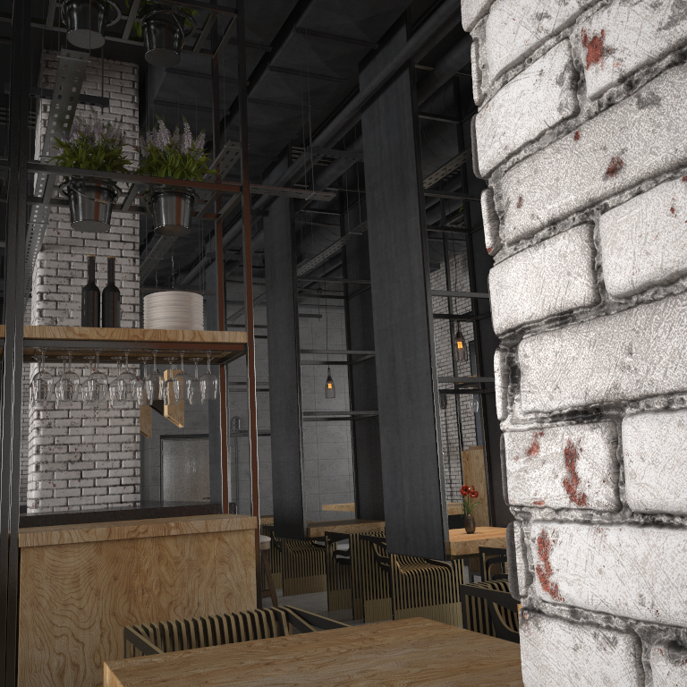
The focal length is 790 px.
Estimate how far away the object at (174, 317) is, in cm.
454.0
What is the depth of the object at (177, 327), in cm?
452.7
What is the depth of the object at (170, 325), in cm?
453.0
